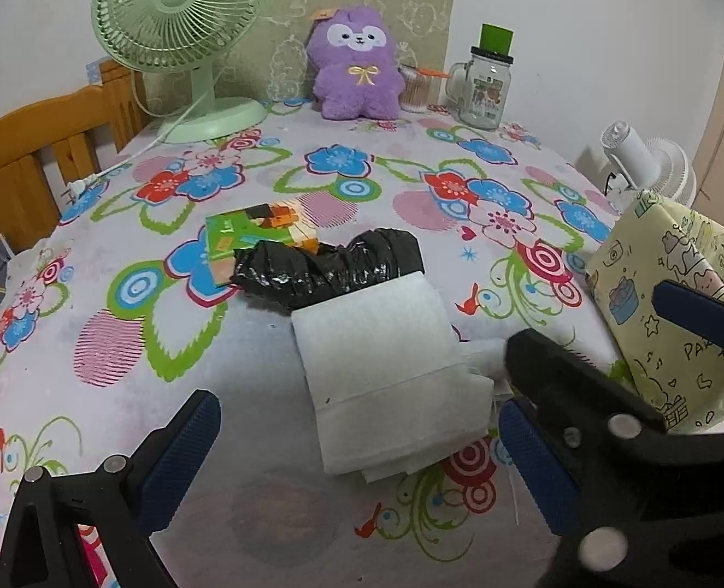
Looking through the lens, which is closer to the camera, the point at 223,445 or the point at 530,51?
the point at 223,445

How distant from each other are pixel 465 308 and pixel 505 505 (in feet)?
0.41

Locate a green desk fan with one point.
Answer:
(185, 19)

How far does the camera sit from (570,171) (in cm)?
43.1

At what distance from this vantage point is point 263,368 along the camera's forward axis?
0.17 meters

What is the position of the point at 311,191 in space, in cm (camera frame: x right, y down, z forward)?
(-4.6, -9.4, 29.5)

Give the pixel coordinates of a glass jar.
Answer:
[485,85]

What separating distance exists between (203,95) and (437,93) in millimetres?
431

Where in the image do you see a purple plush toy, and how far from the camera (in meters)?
[357,69], 0.408 meters

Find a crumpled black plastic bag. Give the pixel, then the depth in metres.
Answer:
[331,268], 0.185 metres

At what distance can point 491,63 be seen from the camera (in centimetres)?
40.9

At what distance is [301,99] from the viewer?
1.723 ft

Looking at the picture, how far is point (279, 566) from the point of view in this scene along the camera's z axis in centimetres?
10.3

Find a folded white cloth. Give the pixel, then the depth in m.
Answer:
(382, 363), 0.142 m

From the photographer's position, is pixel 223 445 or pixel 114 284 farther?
pixel 114 284

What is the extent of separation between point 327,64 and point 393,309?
43.7 centimetres

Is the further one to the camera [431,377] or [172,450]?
[431,377]

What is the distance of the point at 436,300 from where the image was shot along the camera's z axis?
163mm

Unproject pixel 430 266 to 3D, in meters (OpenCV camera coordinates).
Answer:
(0.049, -0.020, 0.236)

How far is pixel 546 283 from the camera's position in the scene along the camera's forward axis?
9.31 inches

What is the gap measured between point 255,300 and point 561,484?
18.6 centimetres

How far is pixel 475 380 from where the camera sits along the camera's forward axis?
13.5cm
